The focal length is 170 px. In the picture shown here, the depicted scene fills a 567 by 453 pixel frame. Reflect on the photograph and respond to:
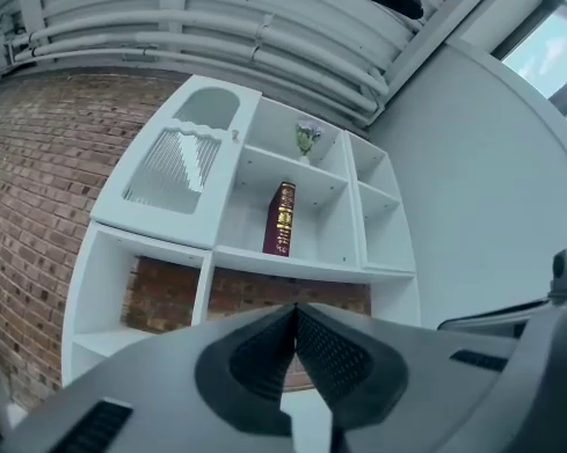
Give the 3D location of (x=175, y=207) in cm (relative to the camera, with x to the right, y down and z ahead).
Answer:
(-24.0, -3.9, 35.6)

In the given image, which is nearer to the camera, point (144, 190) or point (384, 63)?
point (144, 190)

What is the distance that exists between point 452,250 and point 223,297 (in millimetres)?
1073

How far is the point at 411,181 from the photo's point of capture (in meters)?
0.96

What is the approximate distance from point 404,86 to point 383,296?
163.7 centimetres

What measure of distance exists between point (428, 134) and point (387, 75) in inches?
28.28

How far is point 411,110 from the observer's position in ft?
3.19

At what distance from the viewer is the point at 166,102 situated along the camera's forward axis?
43.7 centimetres

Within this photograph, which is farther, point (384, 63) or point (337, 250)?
point (384, 63)

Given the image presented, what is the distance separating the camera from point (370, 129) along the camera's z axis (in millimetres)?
1405

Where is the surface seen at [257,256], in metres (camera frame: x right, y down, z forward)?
(-0.059, 0.070, 0.399)

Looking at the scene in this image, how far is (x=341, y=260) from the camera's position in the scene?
555 mm

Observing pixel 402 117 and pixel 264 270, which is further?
pixel 402 117

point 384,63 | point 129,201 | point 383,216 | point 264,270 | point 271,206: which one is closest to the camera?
point 129,201

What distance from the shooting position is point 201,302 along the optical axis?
0.31 m

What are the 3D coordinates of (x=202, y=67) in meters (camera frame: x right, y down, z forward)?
(-0.633, -1.189, 0.966)

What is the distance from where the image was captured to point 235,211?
66.7 centimetres

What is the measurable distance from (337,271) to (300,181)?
0.34 metres

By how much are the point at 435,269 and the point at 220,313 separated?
1035mm

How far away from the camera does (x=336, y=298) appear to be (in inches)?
29.51

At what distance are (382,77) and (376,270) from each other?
60.62 inches

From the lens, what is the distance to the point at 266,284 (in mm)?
672

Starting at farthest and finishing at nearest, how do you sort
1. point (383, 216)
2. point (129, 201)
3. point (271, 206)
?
point (383, 216) → point (271, 206) → point (129, 201)
